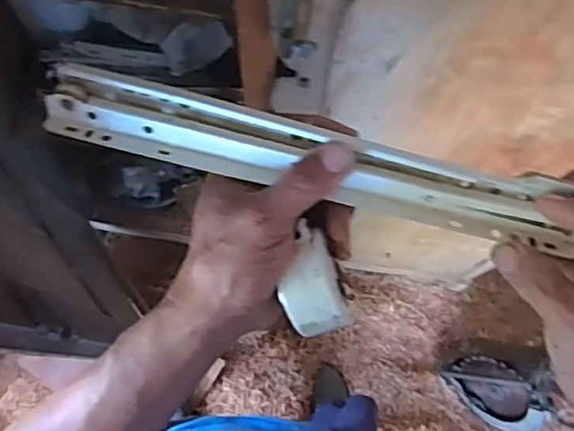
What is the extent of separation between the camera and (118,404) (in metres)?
0.344

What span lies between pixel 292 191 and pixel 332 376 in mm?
1262

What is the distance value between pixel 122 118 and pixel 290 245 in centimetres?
11.5

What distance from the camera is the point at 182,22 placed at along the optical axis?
83.0 centimetres

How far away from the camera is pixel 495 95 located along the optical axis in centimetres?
58.1

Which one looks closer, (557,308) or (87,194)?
(557,308)

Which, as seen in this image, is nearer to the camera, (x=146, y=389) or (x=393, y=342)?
(x=146, y=389)

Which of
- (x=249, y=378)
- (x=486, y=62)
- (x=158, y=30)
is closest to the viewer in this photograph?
(x=486, y=62)

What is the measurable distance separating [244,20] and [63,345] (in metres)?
0.313

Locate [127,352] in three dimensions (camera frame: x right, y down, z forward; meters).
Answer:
(-0.091, 0.078, 0.345)

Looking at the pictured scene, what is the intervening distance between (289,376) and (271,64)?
93.7cm

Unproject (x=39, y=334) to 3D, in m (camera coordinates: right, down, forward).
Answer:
(-0.191, 0.091, 0.466)

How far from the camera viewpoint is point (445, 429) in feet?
4.869

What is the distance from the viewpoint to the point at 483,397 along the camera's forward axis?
1.494 m

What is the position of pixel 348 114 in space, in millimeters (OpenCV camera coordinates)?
(64, -105, 652)

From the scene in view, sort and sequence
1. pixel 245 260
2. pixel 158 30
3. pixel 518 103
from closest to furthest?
pixel 245 260 → pixel 518 103 → pixel 158 30

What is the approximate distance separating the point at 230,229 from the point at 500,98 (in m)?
0.369

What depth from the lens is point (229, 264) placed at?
31.8cm

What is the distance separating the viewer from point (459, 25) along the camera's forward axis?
1.593 ft

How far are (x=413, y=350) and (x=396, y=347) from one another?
54mm

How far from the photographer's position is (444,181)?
1.130 ft

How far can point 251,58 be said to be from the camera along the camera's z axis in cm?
60.9
